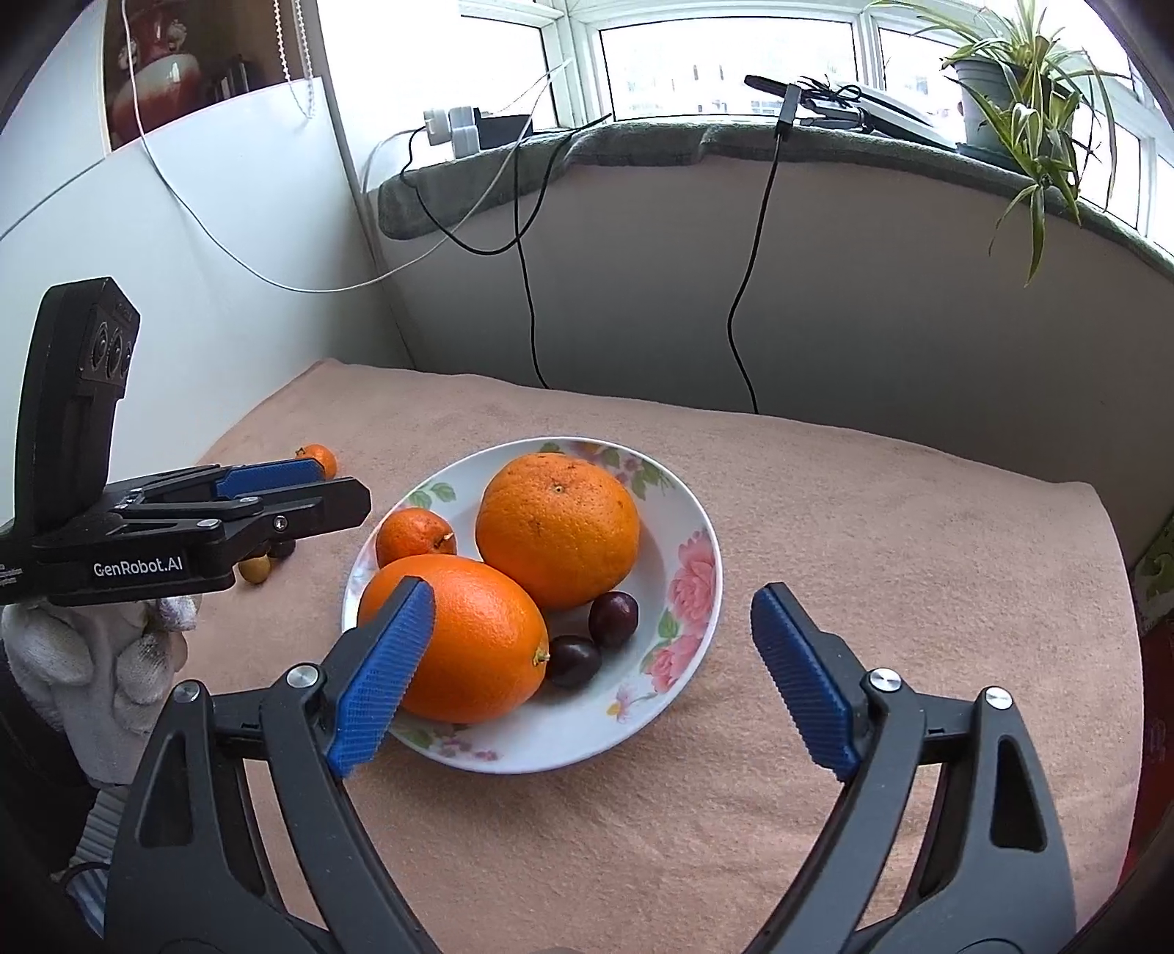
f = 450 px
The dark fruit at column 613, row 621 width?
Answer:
20 millimeters.
